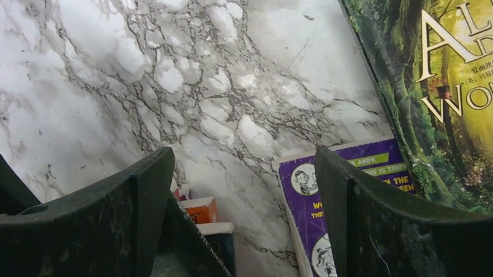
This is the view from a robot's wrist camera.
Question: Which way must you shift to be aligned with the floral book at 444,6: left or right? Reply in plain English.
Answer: Right, judging by the image.

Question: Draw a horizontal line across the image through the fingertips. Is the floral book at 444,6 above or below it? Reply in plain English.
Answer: The floral book at 444,6 appears above the fingertips in the image.

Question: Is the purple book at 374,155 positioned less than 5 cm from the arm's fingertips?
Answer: No

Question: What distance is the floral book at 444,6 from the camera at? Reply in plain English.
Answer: It's roughly 15.5 cm from the lens.

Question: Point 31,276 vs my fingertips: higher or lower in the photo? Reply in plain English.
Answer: Point 31,276 is lower in the photo.

